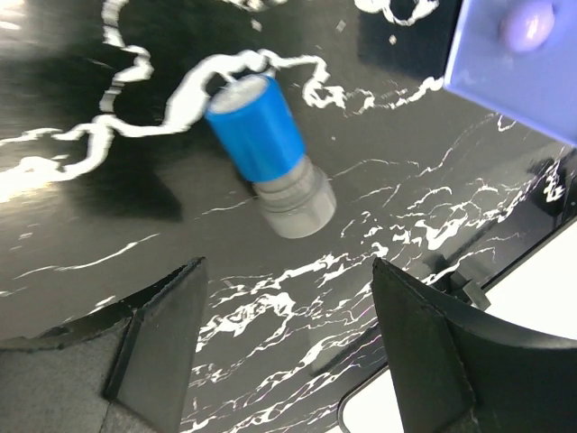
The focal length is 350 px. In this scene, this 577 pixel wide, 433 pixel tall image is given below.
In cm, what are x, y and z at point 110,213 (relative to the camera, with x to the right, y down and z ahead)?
(-7.3, -0.3, 14.1)

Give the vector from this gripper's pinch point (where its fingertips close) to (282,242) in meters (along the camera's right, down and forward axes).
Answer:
(-0.003, -0.007, 0.047)

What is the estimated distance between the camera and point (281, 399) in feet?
1.00

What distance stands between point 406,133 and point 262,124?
0.340ft

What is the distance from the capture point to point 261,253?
7.62 inches

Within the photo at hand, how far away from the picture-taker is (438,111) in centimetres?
19.6

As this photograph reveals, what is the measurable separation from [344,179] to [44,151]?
134 mm

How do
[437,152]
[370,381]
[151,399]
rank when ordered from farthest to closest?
[370,381] > [437,152] > [151,399]

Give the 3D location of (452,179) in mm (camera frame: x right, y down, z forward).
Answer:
(109, -28, 239)

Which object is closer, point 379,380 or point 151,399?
point 151,399

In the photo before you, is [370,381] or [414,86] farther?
[370,381]

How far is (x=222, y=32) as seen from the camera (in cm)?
12.4

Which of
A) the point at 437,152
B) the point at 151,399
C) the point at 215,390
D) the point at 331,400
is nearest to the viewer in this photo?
the point at 151,399

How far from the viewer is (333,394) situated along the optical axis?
352 mm

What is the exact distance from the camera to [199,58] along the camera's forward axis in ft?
0.41

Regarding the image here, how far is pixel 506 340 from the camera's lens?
6.3 centimetres

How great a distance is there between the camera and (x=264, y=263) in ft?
0.66

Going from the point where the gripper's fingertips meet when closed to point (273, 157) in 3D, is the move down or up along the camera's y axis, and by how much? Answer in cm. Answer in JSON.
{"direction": "up", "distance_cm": 4.3}

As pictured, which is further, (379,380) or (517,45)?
(379,380)

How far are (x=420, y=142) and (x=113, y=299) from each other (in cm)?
18.3

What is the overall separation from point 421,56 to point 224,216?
4.83 inches

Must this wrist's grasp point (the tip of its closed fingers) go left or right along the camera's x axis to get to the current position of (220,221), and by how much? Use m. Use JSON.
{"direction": "left", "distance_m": 0.032}

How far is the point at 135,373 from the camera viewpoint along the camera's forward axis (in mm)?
82

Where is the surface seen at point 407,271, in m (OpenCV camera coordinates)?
(0.093, 0.041, 0.282)

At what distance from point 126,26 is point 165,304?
8.7 centimetres

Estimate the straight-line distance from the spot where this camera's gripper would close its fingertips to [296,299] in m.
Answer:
0.09

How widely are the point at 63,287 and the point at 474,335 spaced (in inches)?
6.16
